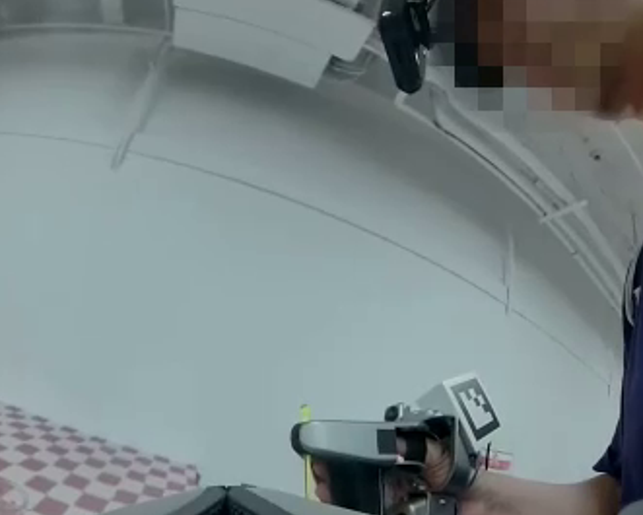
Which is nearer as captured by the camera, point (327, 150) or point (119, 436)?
point (119, 436)

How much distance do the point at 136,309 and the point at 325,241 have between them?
0.97 metres

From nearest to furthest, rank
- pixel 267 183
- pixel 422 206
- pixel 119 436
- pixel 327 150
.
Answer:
pixel 119 436, pixel 267 183, pixel 327 150, pixel 422 206

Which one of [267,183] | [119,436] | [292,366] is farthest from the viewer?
[267,183]

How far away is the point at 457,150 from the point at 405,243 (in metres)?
1.18

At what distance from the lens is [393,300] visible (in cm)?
161.5

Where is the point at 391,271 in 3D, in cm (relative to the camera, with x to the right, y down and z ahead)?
(38.1, 6.7, 167.8)

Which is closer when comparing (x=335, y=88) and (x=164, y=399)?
(x=164, y=399)

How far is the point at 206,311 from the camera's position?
1177 millimetres

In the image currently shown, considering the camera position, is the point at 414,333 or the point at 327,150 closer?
the point at 414,333

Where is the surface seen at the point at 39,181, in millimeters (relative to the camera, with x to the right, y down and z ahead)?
(-1339, -491, 1068)

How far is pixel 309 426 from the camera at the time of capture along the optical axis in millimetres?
193

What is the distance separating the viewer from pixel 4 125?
108.7cm

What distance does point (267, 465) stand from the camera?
1042 mm

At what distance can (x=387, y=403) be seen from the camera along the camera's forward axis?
1394mm

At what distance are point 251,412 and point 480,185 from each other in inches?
93.06

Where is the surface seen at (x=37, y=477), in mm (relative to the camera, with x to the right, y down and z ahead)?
(-654, 501, 344)

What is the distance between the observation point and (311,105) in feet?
6.36

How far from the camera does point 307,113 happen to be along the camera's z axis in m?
1.89

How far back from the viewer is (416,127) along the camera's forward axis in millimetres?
2308

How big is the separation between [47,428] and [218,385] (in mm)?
730

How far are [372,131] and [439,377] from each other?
158.4 cm

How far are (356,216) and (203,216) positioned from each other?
824 millimetres
